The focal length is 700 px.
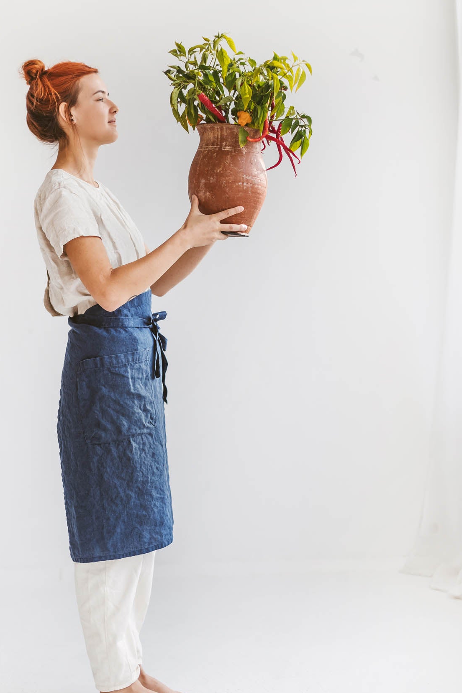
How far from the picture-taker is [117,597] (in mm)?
1611

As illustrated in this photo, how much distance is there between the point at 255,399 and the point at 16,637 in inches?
41.7

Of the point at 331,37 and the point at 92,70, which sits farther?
the point at 331,37

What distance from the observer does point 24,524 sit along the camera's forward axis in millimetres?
2433

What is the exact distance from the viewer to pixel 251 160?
1.62 meters

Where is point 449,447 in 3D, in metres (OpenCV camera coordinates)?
(0.75, 0.35, 2.44)

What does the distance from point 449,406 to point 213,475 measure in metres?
0.85

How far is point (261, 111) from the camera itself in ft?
5.17

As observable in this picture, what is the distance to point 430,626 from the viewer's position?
2.09m

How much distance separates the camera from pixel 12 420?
2.42 m

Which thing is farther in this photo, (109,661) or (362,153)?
(362,153)

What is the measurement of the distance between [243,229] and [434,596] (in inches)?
55.3

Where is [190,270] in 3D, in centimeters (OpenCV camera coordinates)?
(-11, -21, 189)

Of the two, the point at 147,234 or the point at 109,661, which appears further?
the point at 147,234

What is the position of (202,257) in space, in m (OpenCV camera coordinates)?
(-0.07, -0.23, 1.85)

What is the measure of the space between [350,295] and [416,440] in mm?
573

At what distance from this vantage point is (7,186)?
2.35m

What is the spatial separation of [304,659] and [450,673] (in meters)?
0.37

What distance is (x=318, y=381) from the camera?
2.49 m

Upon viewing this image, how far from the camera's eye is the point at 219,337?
96.2 inches

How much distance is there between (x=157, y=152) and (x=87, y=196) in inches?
33.1
